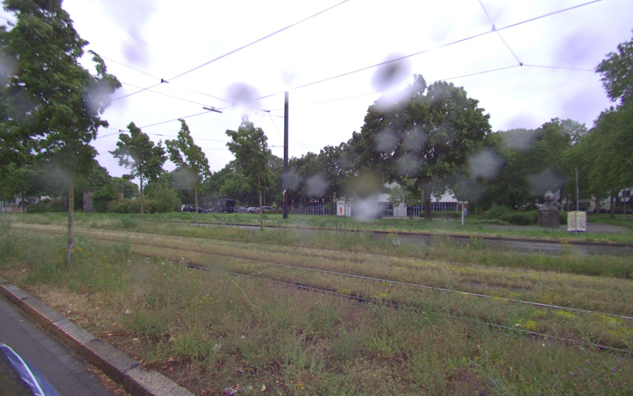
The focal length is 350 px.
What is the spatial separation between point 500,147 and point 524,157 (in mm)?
22544

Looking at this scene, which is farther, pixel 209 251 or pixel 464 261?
pixel 209 251

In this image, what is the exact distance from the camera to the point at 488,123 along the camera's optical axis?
28200 mm

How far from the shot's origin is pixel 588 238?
46.1ft

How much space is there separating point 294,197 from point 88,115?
1790 inches

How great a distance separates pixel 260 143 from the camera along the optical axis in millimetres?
17714

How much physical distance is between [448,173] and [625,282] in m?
20.6

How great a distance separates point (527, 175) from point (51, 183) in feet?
222

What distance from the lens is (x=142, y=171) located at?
23.7 metres

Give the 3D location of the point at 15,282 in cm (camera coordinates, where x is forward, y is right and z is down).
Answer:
(602, -539, 147)

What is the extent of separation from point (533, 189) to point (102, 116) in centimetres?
5281

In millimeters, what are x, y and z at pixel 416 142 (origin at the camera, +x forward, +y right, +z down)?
(27389, 7822, -4185)

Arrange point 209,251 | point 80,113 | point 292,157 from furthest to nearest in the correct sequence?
point 292,157 → point 209,251 → point 80,113

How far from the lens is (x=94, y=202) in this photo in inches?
1806

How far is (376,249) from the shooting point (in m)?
11.6

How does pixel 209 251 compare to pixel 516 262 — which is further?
pixel 209 251

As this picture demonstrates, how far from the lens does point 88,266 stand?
7.06 meters

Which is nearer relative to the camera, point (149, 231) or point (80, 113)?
point (80, 113)

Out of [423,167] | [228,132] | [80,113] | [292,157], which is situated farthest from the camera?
[292,157]

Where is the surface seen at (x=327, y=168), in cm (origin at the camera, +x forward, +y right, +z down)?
(4463, 142, -364)

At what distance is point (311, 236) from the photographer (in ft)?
45.3

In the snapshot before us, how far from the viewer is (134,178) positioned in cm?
2447

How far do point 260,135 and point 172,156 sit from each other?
22.0 feet
